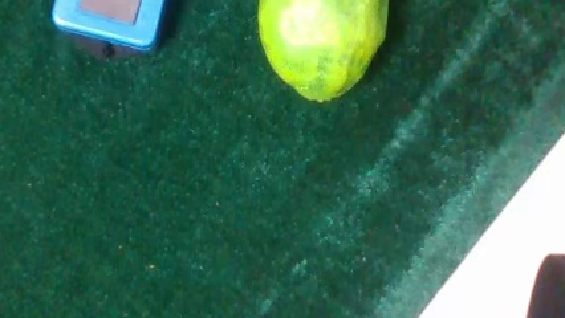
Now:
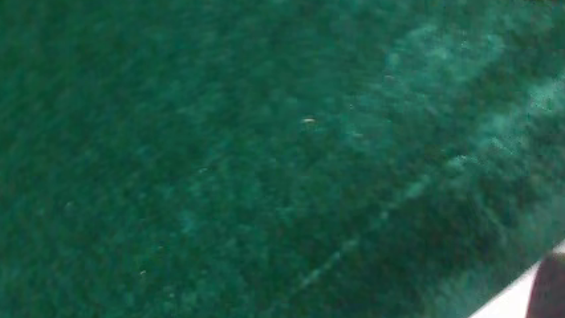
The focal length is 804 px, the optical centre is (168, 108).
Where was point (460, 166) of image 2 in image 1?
[303, 270]
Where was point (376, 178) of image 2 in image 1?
[228, 304]
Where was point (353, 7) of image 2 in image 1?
[167, 146]
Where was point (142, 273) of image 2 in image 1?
out of view
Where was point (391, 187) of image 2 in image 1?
[243, 309]
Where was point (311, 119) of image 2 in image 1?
[153, 265]
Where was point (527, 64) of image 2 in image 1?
[342, 156]
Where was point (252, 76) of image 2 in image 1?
[89, 238]
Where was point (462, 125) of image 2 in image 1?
[295, 231]
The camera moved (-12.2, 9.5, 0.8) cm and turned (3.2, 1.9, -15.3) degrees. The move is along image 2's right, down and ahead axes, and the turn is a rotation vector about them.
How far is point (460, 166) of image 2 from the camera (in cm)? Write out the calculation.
Match in image 1: (303, 270)
Lens distortion: small
With the camera's turn undone = (303, 270) rotated by (-3.2, -1.9, 15.3) degrees = (224, 343)
Parallax in x = 224 − 460 = -236 px
Pixels from centre = 224 − 168 = 56 px
Depth = (focal length × move right − pixels from centre × move ahead) / parallax = (804 × (-12.2) − 56 × 0.8) / (-236) = (-9808.8 − 44.8) / (-236) = -9853.6 / (-236) = 41.8 cm
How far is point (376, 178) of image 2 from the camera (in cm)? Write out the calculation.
Match in image 1: (228, 304)
Lens distortion: small
With the camera's turn undone = (228, 304) rotated by (-3.2, -1.9, 15.3) degrees = (142, 357)
Parallax in x = 142 − 376 = -234 px
Pixels from centre = 142 − 168 = -26 px
Depth = (focal length × move right − pixels from centre × move ahead) / parallax = (804 × (-12.2) − (-26) × 0.8) / (-234) = (-9808.8 − (-20.8)) / (-234) = -9788 / (-234) = 41.8 cm
